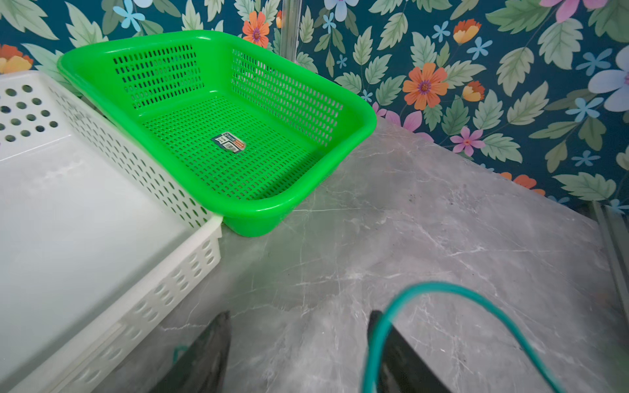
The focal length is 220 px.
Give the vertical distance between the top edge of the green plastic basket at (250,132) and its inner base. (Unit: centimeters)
9.9cm.
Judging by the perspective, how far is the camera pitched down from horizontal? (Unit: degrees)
46°.
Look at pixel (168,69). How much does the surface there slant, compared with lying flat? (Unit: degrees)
86°.
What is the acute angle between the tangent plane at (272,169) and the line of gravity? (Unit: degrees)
88°.
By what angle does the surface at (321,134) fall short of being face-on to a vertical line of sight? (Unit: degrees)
83°.
